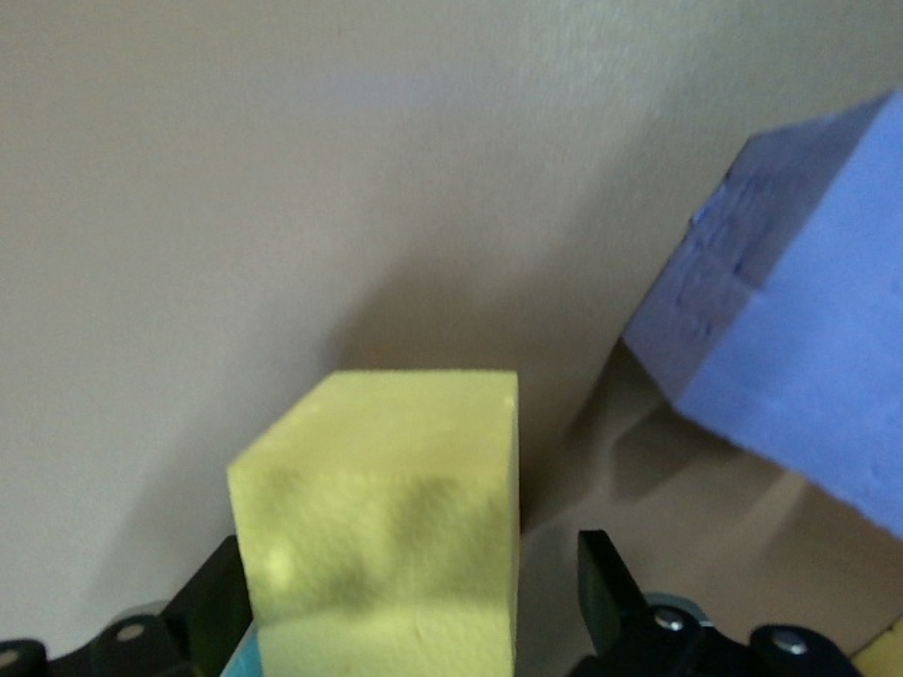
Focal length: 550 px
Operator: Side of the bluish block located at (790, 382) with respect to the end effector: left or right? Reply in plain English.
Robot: The bluish block located at (790, 382) is positioned to the gripper's right.
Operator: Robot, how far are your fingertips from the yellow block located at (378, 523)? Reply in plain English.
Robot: The yellow block located at (378, 523) lies roughly 2.3 inches from the fingertips.
